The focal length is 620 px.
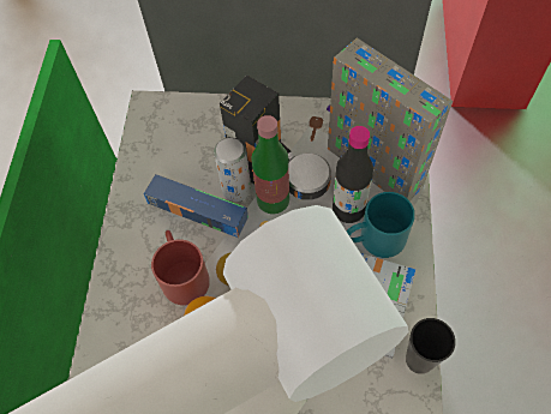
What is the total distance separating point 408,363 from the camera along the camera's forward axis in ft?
3.148

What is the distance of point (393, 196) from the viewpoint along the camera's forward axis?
1035 millimetres

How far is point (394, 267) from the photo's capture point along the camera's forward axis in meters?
1.049

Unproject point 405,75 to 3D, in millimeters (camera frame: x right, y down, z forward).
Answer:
(198, -201, 939)

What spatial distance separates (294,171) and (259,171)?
5.26 inches

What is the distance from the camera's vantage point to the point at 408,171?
1.025 meters

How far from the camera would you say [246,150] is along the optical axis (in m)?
1.061

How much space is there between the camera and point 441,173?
212.3cm

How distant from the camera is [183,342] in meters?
0.472

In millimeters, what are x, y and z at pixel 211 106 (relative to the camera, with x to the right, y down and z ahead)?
(-125, -199, 1241)

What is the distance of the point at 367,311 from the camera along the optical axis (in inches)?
17.96

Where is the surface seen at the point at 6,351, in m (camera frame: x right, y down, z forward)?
(-0.427, 0.230, 1.011)

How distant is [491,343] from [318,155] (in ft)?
3.376

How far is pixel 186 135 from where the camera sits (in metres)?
1.210
